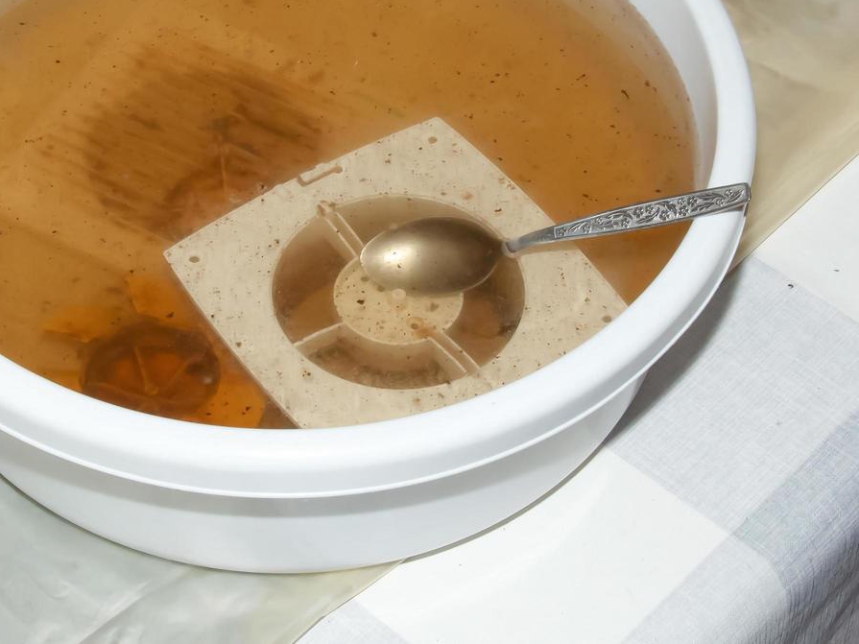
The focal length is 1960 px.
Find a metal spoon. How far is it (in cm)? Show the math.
Location: (482, 251)
Endpoints: (365, 268), (748, 197)
Apparent size = √((748 − 365)² + (268 − 197)²) = 390 px
Actual size ≈ 14.5 cm
Depth = focal length × actual size ÷ apparent size = 1960 × 14.5 ÷ 390 = 72.9 cm
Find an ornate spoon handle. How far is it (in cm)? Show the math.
Location: (639, 216)
Endpoints: (506, 246), (748, 192)
Apparent size = √((748 − 506)² + (246 − 192)²) = 248 px
Actual size ≈ 8.4 cm
Depth = focal length × actual size ÷ apparent size = 1960 × 8.4 ÷ 248 = 66.4 cm
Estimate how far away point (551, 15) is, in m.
0.799
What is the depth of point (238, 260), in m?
0.742
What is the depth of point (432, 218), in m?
0.741
